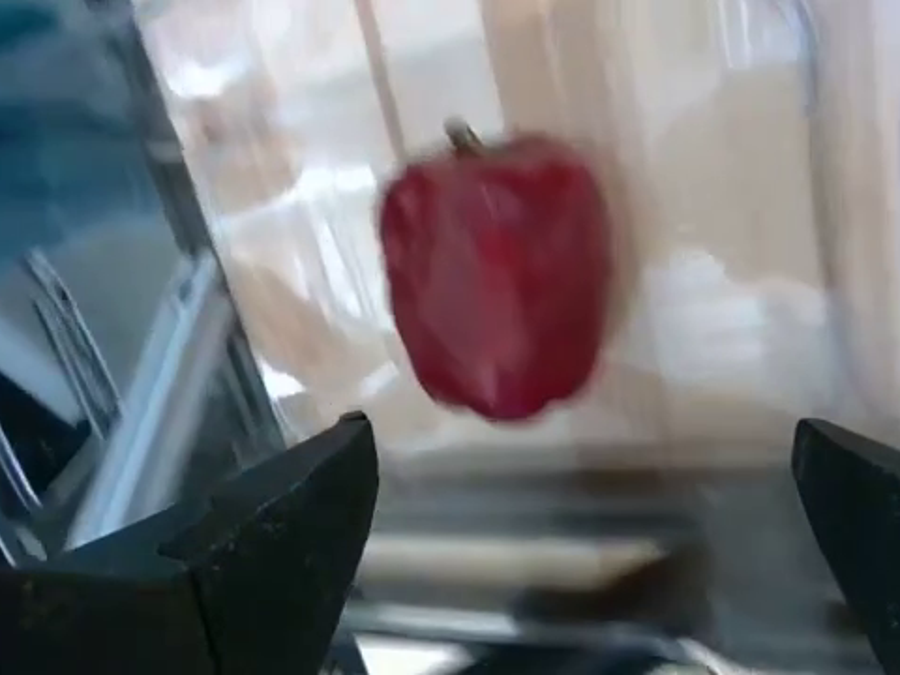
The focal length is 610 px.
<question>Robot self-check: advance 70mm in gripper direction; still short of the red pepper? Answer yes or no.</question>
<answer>no</answer>
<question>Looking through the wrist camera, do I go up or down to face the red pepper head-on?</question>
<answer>up</answer>
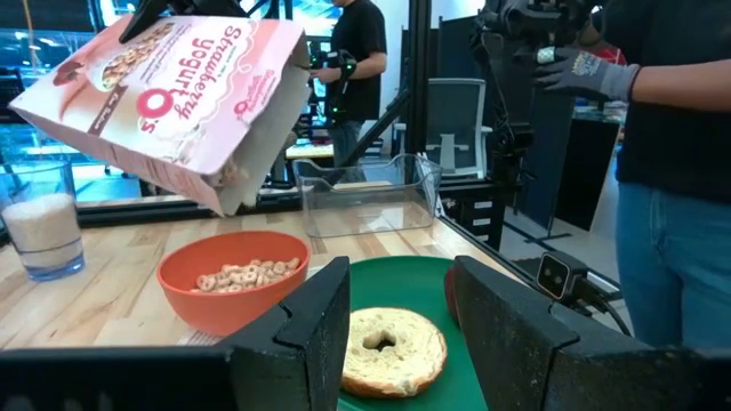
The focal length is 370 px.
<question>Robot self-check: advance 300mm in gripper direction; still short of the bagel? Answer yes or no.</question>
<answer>no</answer>
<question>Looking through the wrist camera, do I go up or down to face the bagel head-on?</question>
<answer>down</answer>
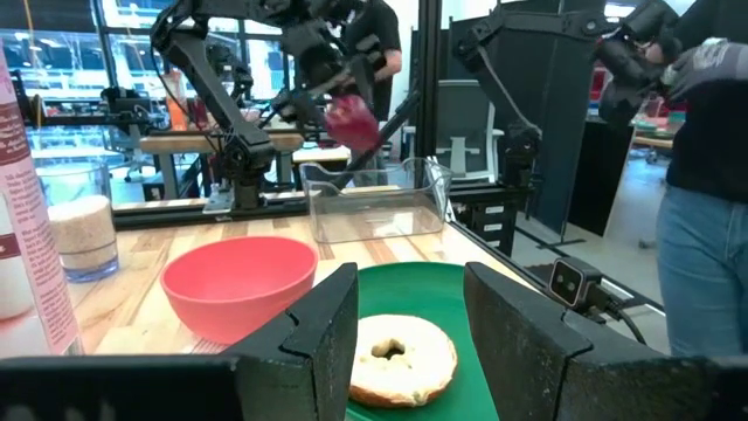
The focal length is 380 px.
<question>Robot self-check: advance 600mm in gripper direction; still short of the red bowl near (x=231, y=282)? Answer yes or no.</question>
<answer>no</answer>
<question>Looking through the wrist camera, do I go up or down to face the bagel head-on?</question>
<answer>down</answer>
